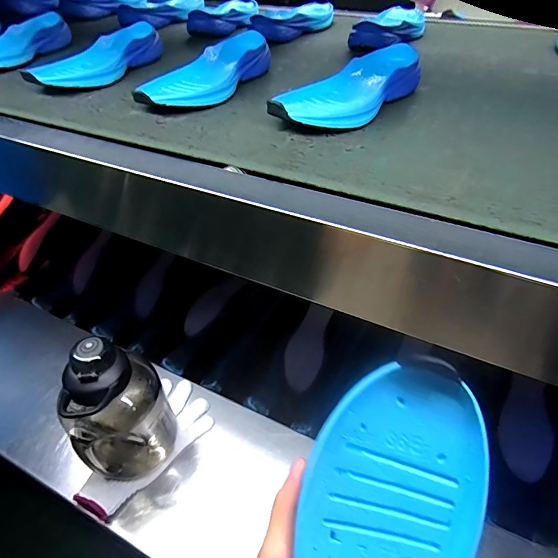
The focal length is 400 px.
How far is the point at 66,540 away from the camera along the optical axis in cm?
126.1

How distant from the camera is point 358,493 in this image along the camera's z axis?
224mm

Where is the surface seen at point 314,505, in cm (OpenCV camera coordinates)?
(2.1, 12.9, 22.3)

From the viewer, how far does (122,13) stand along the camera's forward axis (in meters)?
0.83

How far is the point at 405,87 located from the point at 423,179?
222 mm

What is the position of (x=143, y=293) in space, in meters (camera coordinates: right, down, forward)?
(-0.301, 0.032, 0.887)

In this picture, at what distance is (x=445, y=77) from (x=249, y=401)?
0.60 metres

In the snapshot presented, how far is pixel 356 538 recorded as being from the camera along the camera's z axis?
0.22 metres

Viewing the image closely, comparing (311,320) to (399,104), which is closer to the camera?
(399,104)

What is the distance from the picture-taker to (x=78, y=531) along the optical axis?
1284 mm

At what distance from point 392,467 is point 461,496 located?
0.122 feet

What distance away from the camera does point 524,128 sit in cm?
44.4

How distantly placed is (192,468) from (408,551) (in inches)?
18.06

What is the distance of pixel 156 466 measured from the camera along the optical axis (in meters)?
0.58

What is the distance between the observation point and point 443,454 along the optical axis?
0.21 metres

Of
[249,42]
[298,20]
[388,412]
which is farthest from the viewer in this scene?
[298,20]

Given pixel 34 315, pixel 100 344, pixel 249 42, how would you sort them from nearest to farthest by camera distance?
1. pixel 100 344
2. pixel 249 42
3. pixel 34 315

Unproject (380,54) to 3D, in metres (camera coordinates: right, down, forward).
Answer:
(0.141, -0.311, 0.556)

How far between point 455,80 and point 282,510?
1.949ft

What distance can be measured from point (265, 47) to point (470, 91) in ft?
1.00

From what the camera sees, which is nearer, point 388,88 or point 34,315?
point 388,88

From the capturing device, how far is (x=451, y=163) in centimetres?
39.0

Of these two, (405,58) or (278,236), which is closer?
(405,58)
